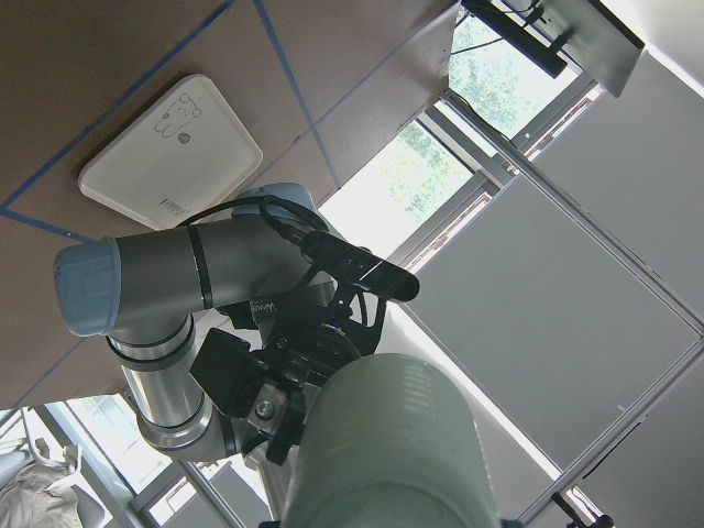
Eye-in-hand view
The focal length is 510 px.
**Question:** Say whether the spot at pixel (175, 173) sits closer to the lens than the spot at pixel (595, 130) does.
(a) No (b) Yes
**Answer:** b

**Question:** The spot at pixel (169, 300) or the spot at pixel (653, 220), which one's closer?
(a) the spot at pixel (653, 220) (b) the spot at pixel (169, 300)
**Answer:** b

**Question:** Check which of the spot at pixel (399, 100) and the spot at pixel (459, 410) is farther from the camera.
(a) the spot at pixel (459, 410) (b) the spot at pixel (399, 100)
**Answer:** b

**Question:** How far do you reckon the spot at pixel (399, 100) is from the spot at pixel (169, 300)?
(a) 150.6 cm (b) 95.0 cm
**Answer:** b

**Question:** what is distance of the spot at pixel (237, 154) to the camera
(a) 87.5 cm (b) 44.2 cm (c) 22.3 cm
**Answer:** a

